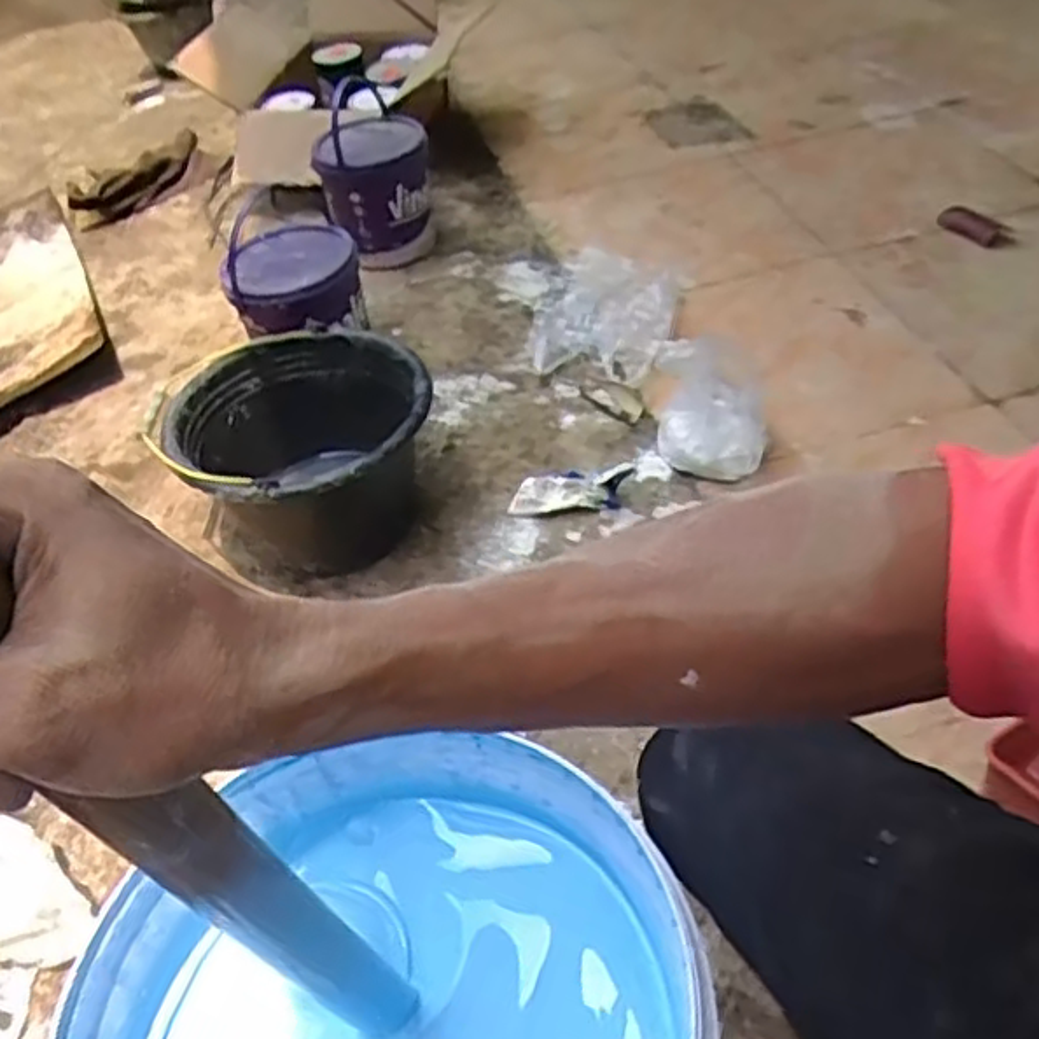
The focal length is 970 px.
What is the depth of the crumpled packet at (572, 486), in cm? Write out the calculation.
Edges: (516, 490), (635, 472)
Real size ≈ 14.7 cm
Size in the image = sqrt((635 - 516)^2 + (490 - 472)^2) = 120 px
Distance = focal length * real size / size in the image = 970 * 14.7 / 120 = 118.8 cm
